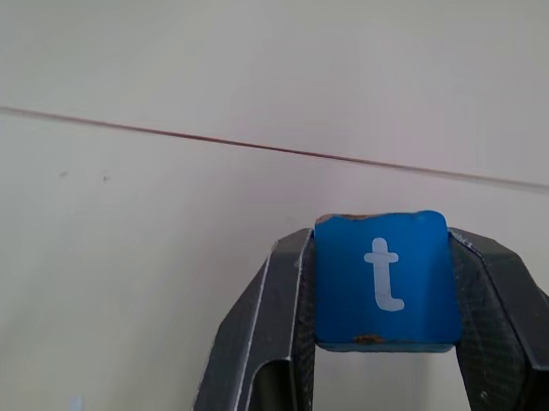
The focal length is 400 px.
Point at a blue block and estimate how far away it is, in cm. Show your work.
Pixel: (385, 269)
Opposite edges: (386, 215), (388, 351)
Apparent size = √((388 - 386)² + (351 - 215)²) = 136 px
Physical size ≈ 3.2 cm
Distance from the camera = focal length · physical size / apparent size = 400 · 3.2 / 136 = 9.4 cm
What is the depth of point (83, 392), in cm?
11.6
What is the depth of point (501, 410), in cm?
6.4
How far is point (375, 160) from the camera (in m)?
0.16
